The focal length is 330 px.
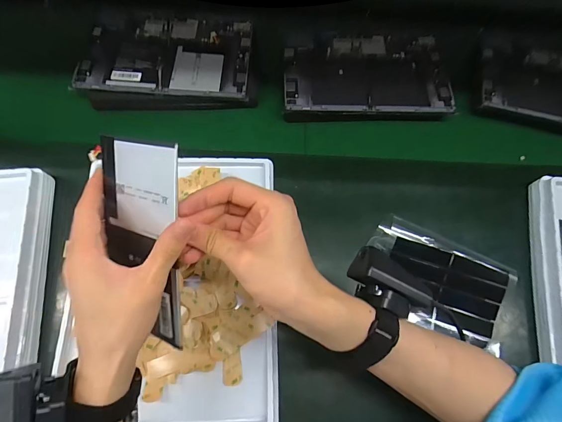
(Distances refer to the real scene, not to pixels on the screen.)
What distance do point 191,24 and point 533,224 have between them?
0.596 meters

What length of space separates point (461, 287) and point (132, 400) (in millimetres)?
375

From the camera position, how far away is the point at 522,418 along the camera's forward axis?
0.263 meters

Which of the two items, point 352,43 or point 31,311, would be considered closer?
point 31,311

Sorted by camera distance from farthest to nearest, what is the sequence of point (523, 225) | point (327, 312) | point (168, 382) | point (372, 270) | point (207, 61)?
point (207, 61) → point (523, 225) → point (168, 382) → point (372, 270) → point (327, 312)

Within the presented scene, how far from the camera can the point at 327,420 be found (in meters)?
0.368

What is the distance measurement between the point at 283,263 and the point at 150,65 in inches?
16.60

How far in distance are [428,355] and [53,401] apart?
28.4 centimetres

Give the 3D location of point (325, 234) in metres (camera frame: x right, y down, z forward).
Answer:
(0.057, 0.031, 0.431)

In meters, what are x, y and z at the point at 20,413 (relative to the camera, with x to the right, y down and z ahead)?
(-0.166, 0.129, 0.211)

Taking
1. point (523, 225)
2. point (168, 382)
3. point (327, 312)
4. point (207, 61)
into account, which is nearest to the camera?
point (327, 312)

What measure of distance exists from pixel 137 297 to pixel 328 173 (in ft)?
1.038

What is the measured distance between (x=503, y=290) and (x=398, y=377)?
214 millimetres

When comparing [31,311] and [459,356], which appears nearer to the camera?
[459,356]

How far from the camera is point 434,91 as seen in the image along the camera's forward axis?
0.518 metres

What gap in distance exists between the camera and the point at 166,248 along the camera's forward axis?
239 mm

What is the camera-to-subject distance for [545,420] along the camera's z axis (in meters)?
0.258

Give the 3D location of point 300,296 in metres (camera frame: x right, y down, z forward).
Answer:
(0.014, 0.062, 0.241)

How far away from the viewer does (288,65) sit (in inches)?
20.50

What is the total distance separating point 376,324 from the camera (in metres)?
0.264

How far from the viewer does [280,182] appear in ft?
1.501

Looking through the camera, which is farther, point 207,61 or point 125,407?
point 207,61

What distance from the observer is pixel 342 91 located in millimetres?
511
